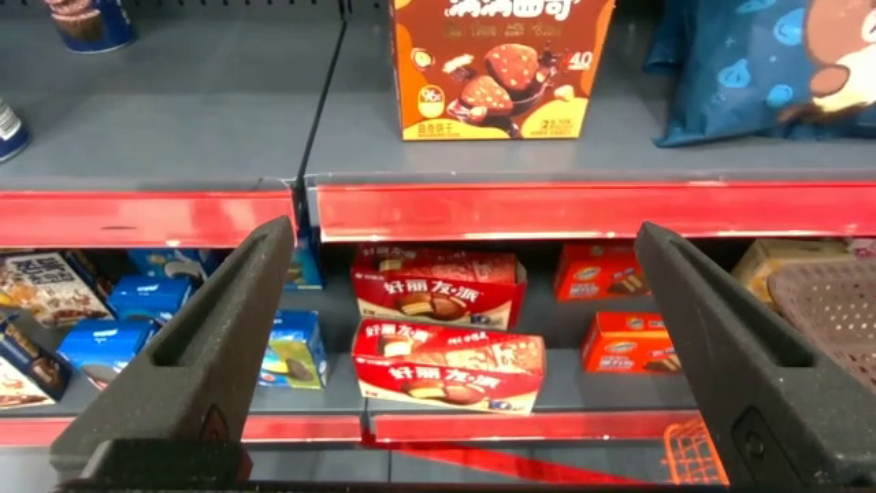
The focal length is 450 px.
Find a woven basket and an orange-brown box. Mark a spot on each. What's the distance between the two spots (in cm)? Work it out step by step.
Woven basket: pixel (823, 293), depth ≈ 32.1 cm
Orange-brown box: pixel (494, 56), depth ≈ 29.3 cm
Difference across the image ≈ 29.0 cm
Depth difference = 32.1 - 29.3 = 2.8 cm
Total distance = √(difference across the image² + depth difference²) = √(29.0² + 2.8²) = 29.1 cm
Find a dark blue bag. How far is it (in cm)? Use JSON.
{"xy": [776, 81], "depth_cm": 29.0}
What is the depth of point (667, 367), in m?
0.616
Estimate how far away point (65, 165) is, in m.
0.324
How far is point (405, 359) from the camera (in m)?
0.547
